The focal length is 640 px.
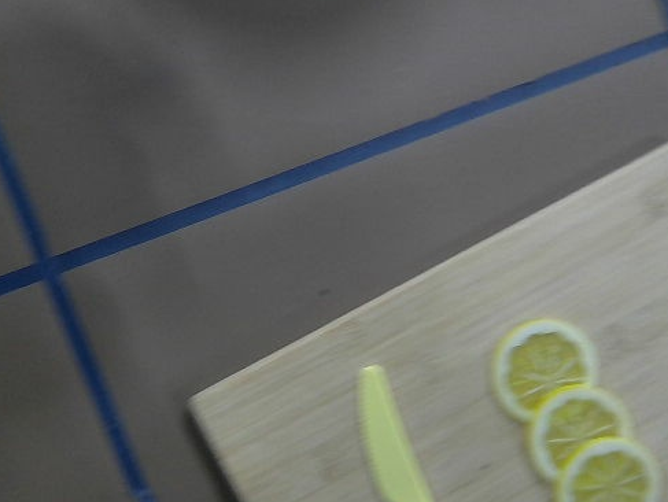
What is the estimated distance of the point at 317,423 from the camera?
1.132 feet

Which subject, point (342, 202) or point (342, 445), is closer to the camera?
point (342, 445)

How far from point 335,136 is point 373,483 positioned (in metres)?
0.197

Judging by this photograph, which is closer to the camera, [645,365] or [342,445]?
[342,445]

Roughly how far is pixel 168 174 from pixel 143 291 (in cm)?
6.7

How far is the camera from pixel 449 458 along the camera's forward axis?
35.3 centimetres

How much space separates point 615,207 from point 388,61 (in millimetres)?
155

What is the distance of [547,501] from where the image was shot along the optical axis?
359mm

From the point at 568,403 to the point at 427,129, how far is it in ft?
0.575

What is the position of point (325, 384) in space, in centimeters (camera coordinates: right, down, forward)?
(-0.5, 7.3, 34.8)

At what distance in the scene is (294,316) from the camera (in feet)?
1.182

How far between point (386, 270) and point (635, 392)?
15.7 cm

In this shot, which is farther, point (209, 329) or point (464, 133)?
point (464, 133)

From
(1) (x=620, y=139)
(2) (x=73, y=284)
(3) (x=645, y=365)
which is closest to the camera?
(2) (x=73, y=284)

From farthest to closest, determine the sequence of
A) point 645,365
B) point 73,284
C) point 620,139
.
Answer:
point 620,139 > point 645,365 > point 73,284

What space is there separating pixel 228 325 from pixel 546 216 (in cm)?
19.1

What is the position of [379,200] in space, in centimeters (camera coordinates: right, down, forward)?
(2.6, -2.9, 37.4)

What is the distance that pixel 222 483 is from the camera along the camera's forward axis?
0.345 metres

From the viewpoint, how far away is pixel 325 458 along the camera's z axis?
13.54 inches

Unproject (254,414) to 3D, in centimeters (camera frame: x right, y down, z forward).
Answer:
(-4.3, 8.9, 34.1)

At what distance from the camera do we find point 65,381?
339 mm

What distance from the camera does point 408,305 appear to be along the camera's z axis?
1.176ft

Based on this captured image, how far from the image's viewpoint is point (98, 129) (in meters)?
0.355
